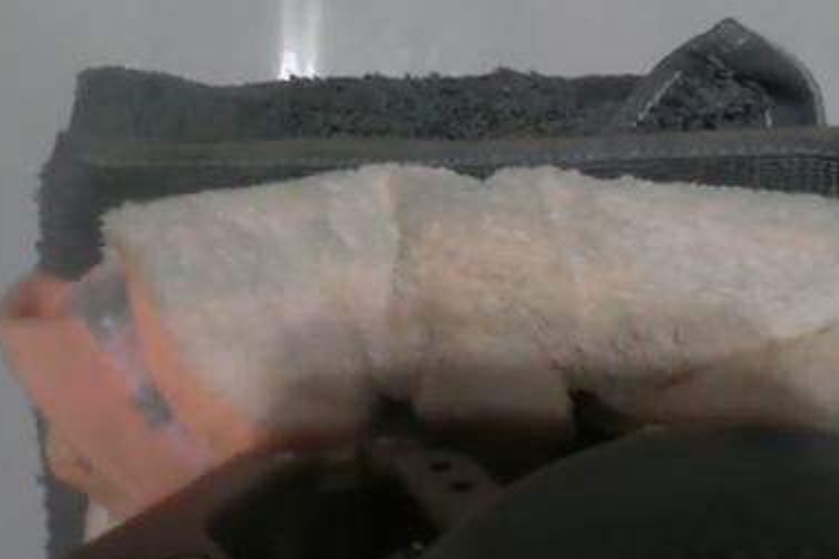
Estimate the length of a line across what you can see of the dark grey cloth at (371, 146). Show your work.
Real size ≈ 16.4 cm
Endpoints: (43, 177), (819, 104)
Apparent size = sqrt((819 - 43)^2 + (177 - 104)^2) = 779 px
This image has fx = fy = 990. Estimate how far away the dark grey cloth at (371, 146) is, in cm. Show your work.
Distance from the camera = focal length * real size / apparent size = 990 * 16.4 / 779 = 20.8 cm
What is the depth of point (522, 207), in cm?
15.6
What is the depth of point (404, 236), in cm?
15.5
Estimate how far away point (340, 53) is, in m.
0.265
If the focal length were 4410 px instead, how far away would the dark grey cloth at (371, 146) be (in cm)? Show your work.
Distance from the camera = focal length * real size / apparent size = 4410 * 16.4 / 779 = 92.8 cm
